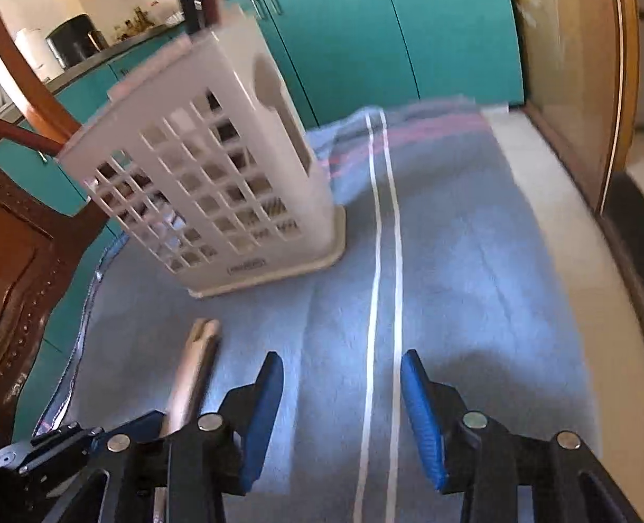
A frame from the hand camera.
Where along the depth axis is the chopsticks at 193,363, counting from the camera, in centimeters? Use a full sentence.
The chopsticks at 193,363 lies at roughly 18.8 cm from the camera.

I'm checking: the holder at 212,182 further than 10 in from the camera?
no

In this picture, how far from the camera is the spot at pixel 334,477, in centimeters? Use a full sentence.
The spot at pixel 334,477 lies at roughly 11.8 cm from the camera.

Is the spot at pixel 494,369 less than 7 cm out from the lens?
no

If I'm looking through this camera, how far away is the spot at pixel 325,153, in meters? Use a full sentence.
The distance between the lens and the spot at pixel 325,153 is 0.286 m.

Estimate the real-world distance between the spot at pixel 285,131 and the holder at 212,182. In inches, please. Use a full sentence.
The distance of the spot at pixel 285,131 from the holder at 212,182 is about 1.9 in.

